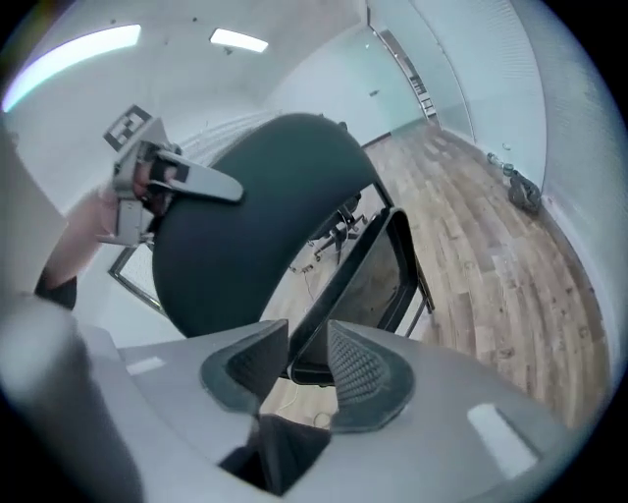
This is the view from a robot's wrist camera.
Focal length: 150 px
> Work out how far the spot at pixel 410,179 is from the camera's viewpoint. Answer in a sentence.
In camera coordinates, the spot at pixel 410,179 has a depth of 1.43 m.
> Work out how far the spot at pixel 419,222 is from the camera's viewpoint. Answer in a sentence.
In camera coordinates, the spot at pixel 419,222 has a depth of 1.05 m.
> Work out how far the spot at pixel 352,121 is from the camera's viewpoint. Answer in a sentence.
In camera coordinates, the spot at pixel 352,121 has a depth of 2.68 m.
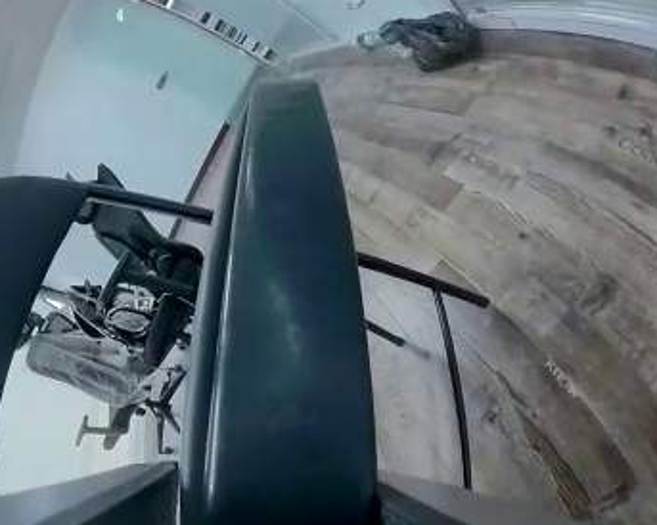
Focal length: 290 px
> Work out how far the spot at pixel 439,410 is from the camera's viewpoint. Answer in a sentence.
In camera coordinates, the spot at pixel 439,410 has a depth of 0.61 m.
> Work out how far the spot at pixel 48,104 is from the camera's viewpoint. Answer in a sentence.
In camera coordinates, the spot at pixel 48,104 has a depth of 2.42 m.
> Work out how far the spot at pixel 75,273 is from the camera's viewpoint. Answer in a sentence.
In camera coordinates, the spot at pixel 75,273 has a depth of 2.95 m.
